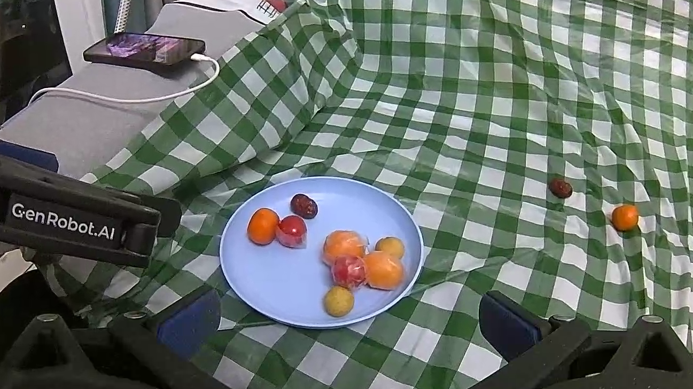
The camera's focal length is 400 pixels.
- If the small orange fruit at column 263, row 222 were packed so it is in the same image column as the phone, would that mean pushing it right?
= no
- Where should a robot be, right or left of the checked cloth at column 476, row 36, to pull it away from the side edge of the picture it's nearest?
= left
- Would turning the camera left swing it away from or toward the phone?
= toward
